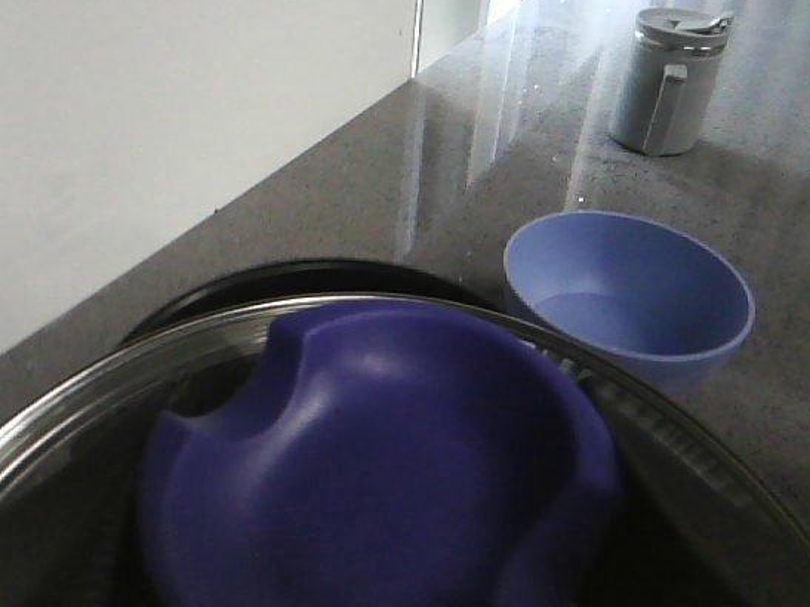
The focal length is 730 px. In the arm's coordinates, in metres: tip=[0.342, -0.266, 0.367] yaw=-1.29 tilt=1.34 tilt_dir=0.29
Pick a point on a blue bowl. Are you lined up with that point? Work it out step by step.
Blue bowl: pixel (627, 284)
Where the gripper would land, going straight down: (377, 429)
Offset right in the image ≈ 0.182 m
Offset up in the image ≈ 0.332 m
Image right, in the arm's axes = (cos(yaw), sin(yaw)) = (cos(-1.29), sin(-1.29)) = (0.277, -0.961)
Image up, in the arm's axes = (-sin(yaw), cos(yaw)) = (0.961, 0.277)
Move = offset right × image right + offset up × image up = 0.182 × (0.277, -0.961) + 0.332 × (0.961, 0.277) = (0.369, -0.083) m
Goal = tip + move = (0.342, -0.266) + (0.369, -0.083) = (0.711, -0.349) m
Distance to move = √(0.369² + (-0.083)²) = 0.378 m
Lined up (within 0.02 m)? 0.378 ≥ 0.02, so no
